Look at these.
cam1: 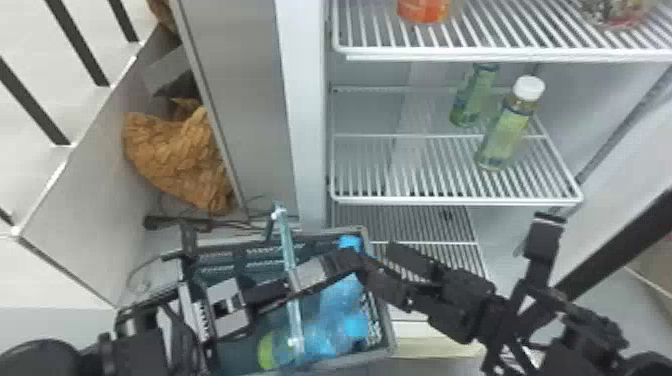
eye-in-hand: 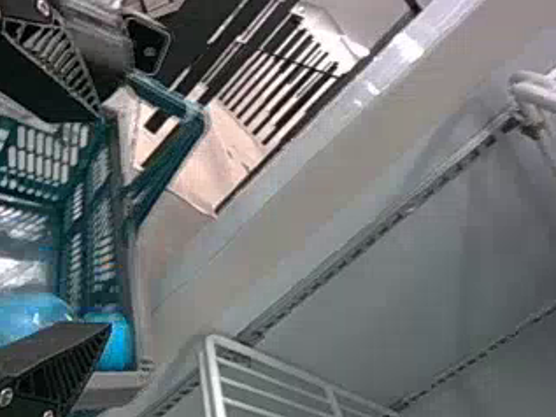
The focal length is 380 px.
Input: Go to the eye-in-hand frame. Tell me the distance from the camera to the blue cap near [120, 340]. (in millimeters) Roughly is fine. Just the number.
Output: 239
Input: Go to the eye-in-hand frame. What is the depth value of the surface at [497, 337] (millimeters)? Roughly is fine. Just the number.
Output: 457
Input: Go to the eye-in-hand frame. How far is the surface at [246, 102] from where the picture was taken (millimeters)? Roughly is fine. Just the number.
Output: 3617
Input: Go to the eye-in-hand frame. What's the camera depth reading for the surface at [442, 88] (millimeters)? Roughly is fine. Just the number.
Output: 252
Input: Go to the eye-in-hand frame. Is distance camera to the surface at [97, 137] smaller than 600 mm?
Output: yes
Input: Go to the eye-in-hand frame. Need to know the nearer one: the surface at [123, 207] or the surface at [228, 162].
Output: surface at [123, 207]
